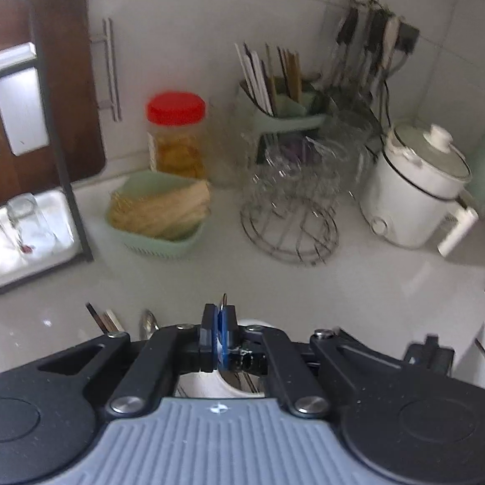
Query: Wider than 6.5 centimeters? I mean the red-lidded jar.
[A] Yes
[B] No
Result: A
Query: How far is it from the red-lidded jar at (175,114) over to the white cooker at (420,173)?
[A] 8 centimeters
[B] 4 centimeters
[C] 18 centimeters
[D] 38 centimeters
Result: D
